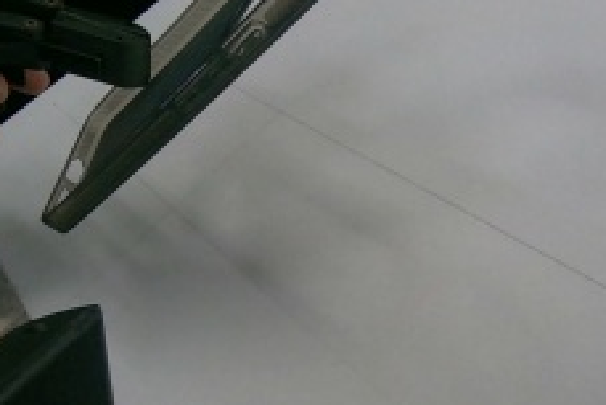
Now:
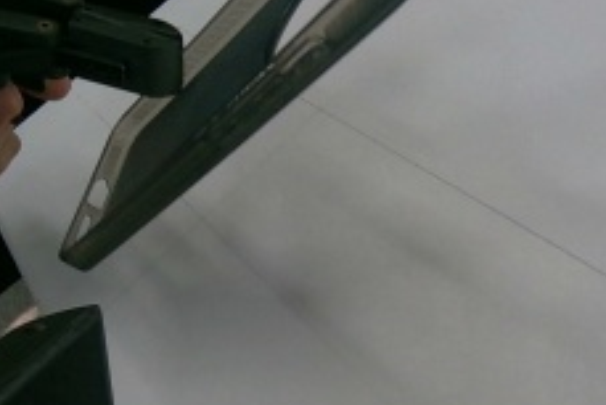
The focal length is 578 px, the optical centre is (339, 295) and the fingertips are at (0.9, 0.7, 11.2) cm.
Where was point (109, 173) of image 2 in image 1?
[84, 154]
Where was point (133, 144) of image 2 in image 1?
[106, 130]
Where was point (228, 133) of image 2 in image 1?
[190, 101]
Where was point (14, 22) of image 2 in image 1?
[4, 20]
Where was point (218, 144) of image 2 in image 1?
[181, 111]
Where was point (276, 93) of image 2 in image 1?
[228, 68]
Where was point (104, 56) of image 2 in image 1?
[81, 50]
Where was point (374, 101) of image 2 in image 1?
[323, 103]
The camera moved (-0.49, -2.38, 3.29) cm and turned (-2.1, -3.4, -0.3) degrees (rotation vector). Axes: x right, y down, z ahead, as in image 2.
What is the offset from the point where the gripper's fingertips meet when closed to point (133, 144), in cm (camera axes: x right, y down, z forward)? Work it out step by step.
Match in image 1: (106, 130)
Lens distortion: small
Without the rotation = (106, 130) rotated by (2.1, 3.4, 0.3) degrees = (144, 110)
Shift in y = 110 - 144 = -34 px
Pixels from centre = 110 - 295 = -185 px
Depth = (focal length × move down - pixels from centre × move ahead) / shift = (578 × (-2.38) - (-185) × 3.29) / (-34) = (-1375.64 - (-608.65)) / (-34) = -766.99 / (-34) = 22.6 cm
Right of the camera = (x - centre x) × depth / focal length = (133 - 339) × 22.6 / 578 = -8.1 cm
Down from the camera = (y - centre y) × depth / focal length = (144 - 295) × 22.6 / 578 = -5.9 cm
Offset = (right, down, depth) - fingertips = (-8.1, -5.9, 22.6) - (0.9, 0.7, 11.2) = (-9.0, -6.6, 11.4) cm
Between the fingers? no
